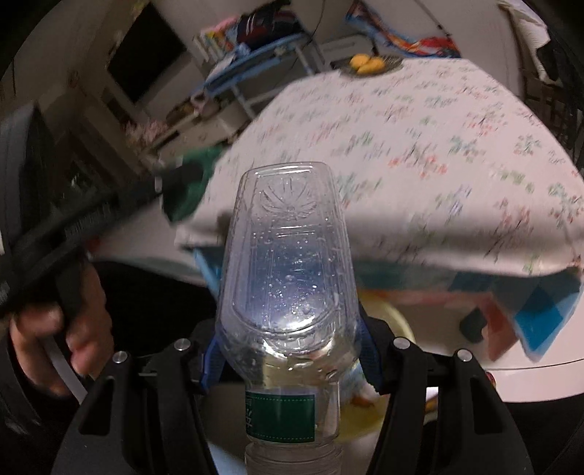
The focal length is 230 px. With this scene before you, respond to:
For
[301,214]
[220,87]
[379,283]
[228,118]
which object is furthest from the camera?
[228,118]

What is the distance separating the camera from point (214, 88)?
1.112 m

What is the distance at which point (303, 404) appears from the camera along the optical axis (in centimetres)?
6.5

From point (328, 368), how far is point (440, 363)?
4.5cm

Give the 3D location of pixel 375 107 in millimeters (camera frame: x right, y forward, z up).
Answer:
(112, 246, 184)

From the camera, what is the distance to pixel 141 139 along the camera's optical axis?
1.871m

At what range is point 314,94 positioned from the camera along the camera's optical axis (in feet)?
1.218

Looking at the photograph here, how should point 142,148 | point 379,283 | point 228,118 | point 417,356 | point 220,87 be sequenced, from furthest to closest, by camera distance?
point 142,148
point 228,118
point 220,87
point 379,283
point 417,356

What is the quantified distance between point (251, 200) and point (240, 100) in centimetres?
169.5

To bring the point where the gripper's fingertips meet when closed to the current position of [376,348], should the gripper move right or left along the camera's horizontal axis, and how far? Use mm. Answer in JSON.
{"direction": "right", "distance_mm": 31}

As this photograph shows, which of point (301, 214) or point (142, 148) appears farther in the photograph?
point (142, 148)

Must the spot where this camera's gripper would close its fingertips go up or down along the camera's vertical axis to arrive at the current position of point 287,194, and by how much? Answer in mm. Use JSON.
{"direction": "up", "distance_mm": 62}

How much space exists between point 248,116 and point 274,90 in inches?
15.08

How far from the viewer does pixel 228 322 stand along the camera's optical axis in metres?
0.085

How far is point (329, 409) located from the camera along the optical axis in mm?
69

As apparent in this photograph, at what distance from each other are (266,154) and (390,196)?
188 millimetres

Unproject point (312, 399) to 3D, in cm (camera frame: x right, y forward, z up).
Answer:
(0.8, 6.7, -5.6)

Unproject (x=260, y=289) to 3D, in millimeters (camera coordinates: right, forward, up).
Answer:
(-13, 92, -19)

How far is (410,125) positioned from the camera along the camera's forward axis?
19.2 centimetres

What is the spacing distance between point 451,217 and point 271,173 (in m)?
0.116

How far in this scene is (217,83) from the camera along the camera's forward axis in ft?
3.526

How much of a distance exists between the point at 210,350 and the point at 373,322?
0.068 m

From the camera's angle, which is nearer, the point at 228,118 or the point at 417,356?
the point at 417,356

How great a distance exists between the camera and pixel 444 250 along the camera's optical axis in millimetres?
119

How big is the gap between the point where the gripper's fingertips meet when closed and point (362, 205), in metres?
0.086

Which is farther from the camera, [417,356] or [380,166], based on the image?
[380,166]

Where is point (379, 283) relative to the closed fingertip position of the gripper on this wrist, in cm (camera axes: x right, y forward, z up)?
(6.6, 3.4, 0.6)
